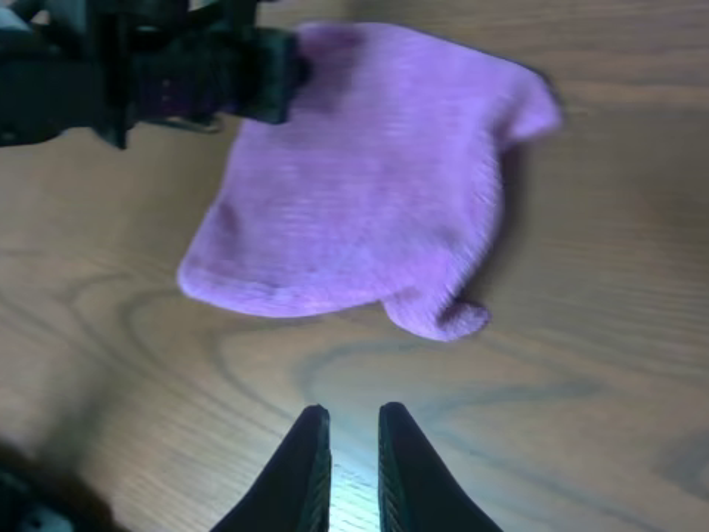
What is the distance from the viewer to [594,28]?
342 millimetres

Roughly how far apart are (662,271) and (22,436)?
0.565 meters

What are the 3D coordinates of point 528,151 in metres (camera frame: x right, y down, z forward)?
(0.122, -0.080, 0.336)

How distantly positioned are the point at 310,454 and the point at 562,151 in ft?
1.029

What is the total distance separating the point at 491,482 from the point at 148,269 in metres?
0.350

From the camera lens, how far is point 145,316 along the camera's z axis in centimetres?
44.0

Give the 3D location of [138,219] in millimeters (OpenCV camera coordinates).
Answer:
(-220, -47, 482)

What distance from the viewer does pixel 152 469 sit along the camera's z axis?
0.391 m

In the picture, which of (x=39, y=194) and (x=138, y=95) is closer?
(x=138, y=95)

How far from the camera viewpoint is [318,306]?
36.6cm

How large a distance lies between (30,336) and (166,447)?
9.15 inches

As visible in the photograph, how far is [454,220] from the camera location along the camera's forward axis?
1.102 feet

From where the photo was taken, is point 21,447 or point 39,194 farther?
point 39,194

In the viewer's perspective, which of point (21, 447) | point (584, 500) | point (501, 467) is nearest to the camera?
point (584, 500)

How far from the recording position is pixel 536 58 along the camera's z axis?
1.160ft

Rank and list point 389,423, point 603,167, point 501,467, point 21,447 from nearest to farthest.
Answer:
point 389,423 → point 501,467 → point 603,167 → point 21,447

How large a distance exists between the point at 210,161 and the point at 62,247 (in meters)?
0.207

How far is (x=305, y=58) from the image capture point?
1.376 ft

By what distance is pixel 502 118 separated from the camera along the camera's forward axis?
0.346 m

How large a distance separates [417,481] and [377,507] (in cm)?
27.9

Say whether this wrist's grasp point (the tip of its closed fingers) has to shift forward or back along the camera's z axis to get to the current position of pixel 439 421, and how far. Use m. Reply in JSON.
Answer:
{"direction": "forward", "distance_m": 0.215}

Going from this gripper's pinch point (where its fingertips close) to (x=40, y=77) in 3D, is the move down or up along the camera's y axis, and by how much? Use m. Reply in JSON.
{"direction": "up", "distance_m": 0.126}

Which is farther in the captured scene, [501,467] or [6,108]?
[501,467]

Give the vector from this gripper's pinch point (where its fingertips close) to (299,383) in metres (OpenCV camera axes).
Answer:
(-0.040, 0.053, 0.263)

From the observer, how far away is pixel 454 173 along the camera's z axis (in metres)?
0.347

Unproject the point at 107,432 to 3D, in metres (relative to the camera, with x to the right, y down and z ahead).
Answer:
(-0.220, 0.148, 0.421)

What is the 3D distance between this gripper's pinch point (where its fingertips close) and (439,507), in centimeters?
4.0
